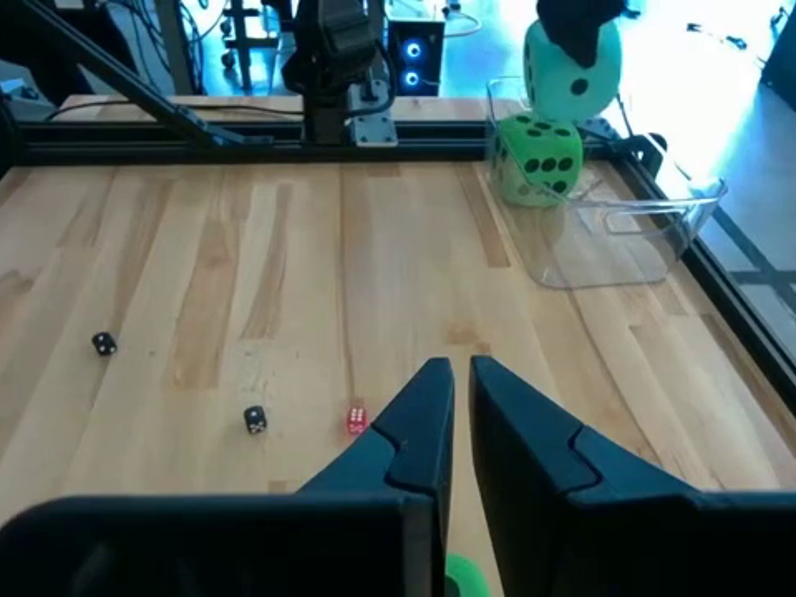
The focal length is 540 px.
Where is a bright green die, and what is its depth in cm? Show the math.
Pixel: (538, 141)
Edges: (496, 157), (581, 164)
Size in the image = √((581 − 496)² + (164 − 157)²) = 85 px
Real size ≈ 9.0 cm
Depth = focal length × real size / size in the image = 540 × 9.0 / 85 = 57.2 cm
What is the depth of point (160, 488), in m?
0.35
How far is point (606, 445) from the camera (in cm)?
6.9
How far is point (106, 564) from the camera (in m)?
0.04
